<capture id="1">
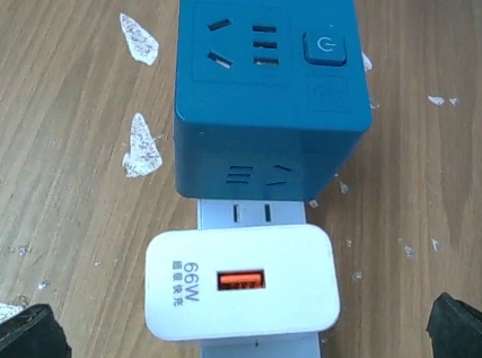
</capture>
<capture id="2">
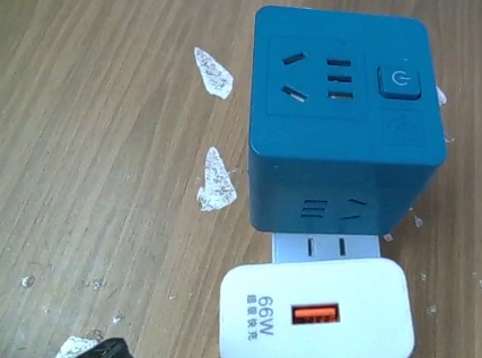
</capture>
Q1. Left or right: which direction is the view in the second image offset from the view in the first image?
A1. Left.

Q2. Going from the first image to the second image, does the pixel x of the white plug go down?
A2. No.

